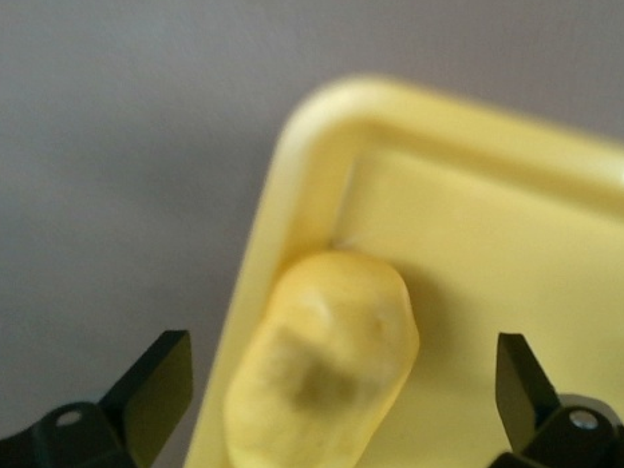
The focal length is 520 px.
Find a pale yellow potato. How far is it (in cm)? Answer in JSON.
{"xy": [327, 372], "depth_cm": 19.3}
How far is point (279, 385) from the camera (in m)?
0.19
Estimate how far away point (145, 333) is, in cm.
25.1
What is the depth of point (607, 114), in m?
0.21
